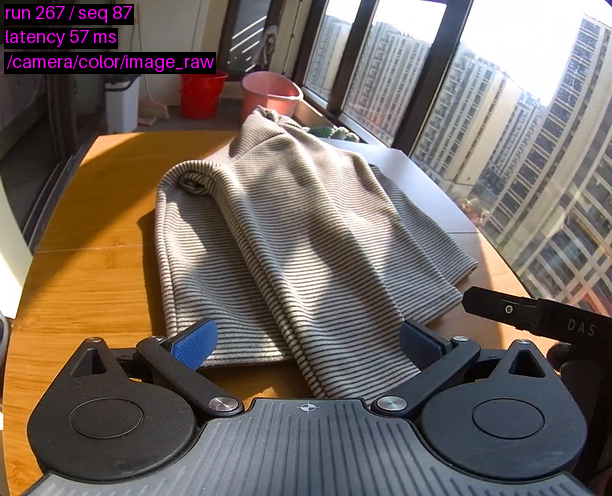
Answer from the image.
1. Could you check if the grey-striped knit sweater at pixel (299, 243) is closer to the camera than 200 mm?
No.
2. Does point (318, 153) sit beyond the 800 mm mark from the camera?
No.
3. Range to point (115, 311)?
180 mm.
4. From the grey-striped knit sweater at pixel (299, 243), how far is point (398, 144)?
1177 mm.
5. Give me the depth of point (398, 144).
1231 mm.
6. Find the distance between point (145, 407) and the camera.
51 mm.
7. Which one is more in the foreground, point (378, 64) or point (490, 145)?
Point (490, 145).
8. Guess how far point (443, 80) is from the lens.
984 mm.
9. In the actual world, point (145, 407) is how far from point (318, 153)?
367 mm.
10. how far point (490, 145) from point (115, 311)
1198 mm.
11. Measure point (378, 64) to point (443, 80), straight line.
503 mm.
